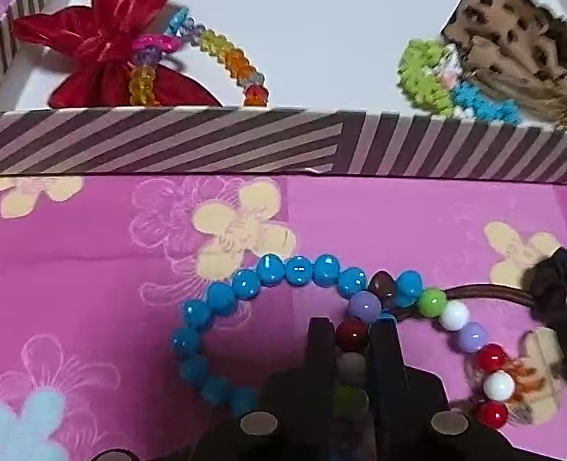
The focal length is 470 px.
How far is the surface at (41, 199) located from the surface at (530, 268), in meters? Leave out the unit.
0.191
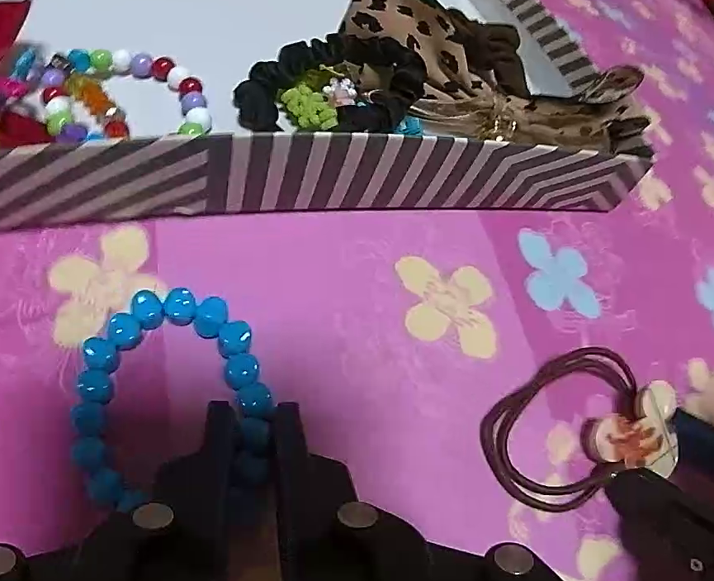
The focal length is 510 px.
How far is the surface at (189, 142) located from the surface at (40, 259), in meters? Leave out the unit.
0.061
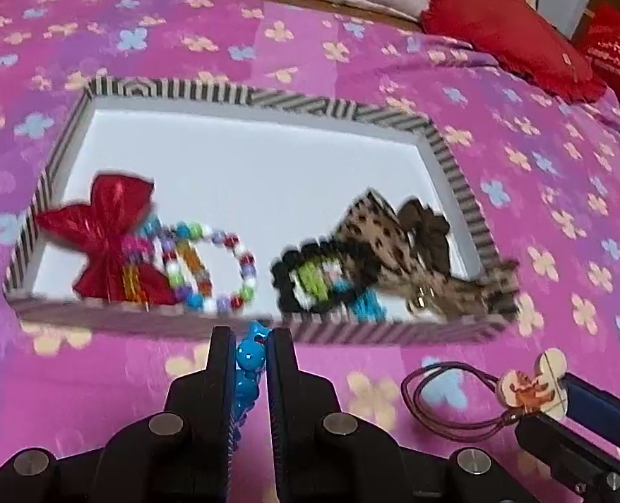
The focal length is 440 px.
How far is the surface at (469, 116) located from the surface at (522, 183), in meters? Leave out the unit.
0.122
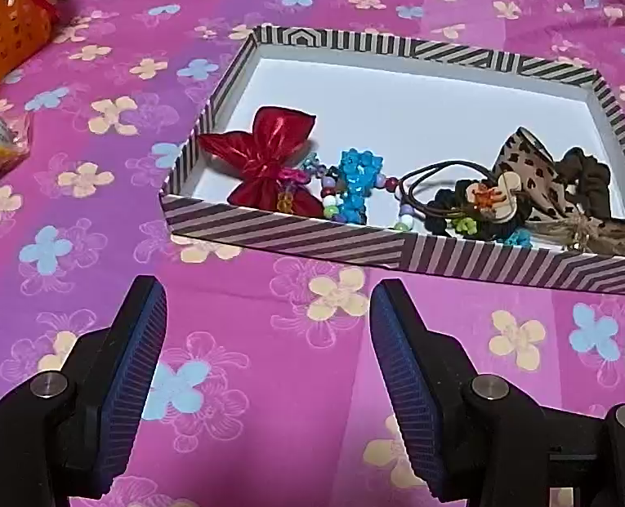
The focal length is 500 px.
How far is the surface at (210, 483) located from the surface at (529, 93), in meters? Leave out the unit.
0.407
